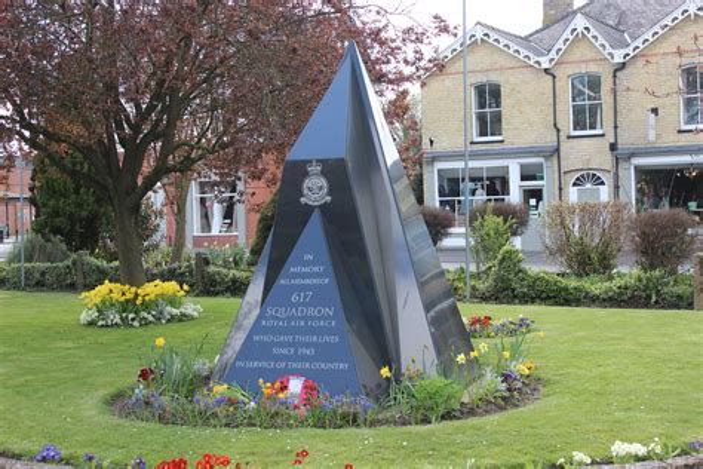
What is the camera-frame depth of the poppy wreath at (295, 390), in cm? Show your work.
Opposite edges: (278, 391), (319, 391)
Actual size across the view: about 35.7 cm
Apparent size = 319 - 278 = 41 px
Focal length: about 860 px
Depth = focal length * actual size / apparent size = 860 * 35.7 / 41 = 748.8 cm
